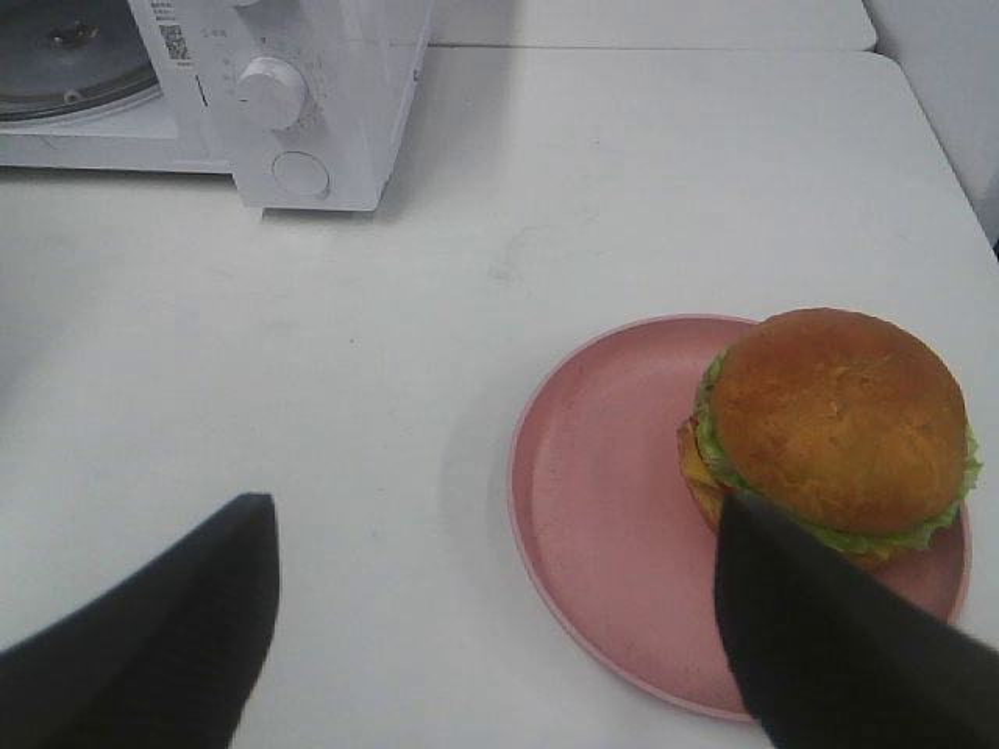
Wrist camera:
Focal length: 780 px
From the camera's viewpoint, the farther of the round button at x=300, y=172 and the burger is the round button.
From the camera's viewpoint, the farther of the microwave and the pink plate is the microwave.
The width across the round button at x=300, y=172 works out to 36 mm.
